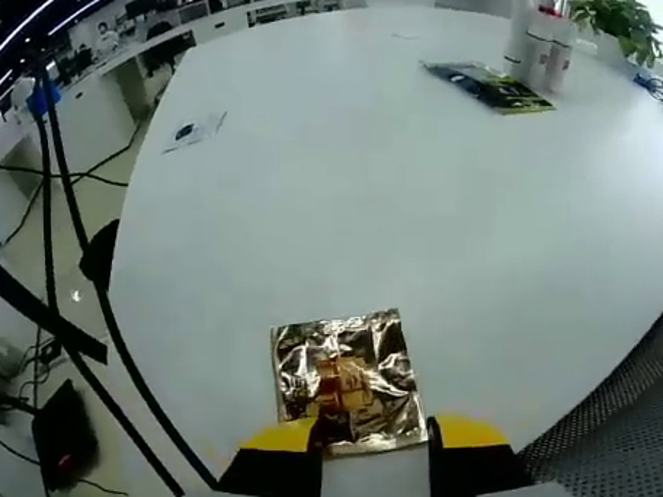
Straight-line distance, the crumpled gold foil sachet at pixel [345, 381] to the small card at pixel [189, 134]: 29.3cm.
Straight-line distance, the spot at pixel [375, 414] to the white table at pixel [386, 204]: 12.2cm.
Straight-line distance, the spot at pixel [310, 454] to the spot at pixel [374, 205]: 14.3cm.
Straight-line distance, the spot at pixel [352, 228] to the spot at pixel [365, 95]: 19.2cm.
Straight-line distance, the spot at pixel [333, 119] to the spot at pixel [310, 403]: 23.2cm.
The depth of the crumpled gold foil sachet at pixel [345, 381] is 12.2cm.
